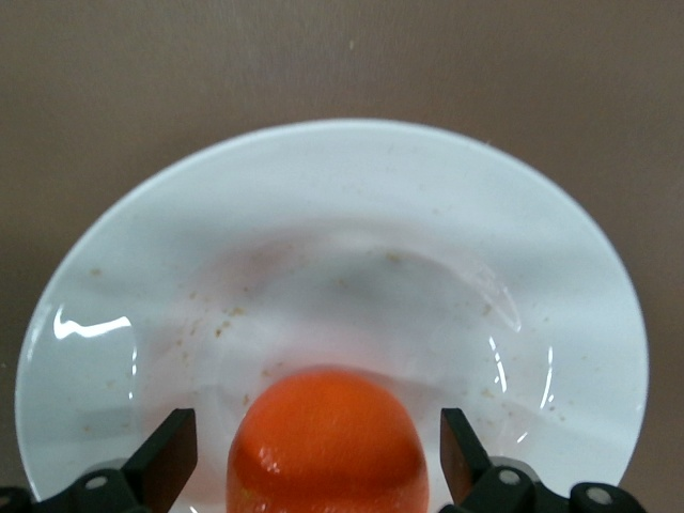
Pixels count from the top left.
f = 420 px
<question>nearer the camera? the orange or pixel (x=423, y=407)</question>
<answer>the orange</answer>
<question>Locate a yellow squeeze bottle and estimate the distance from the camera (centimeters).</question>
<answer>yellow squeeze bottle not found</answer>
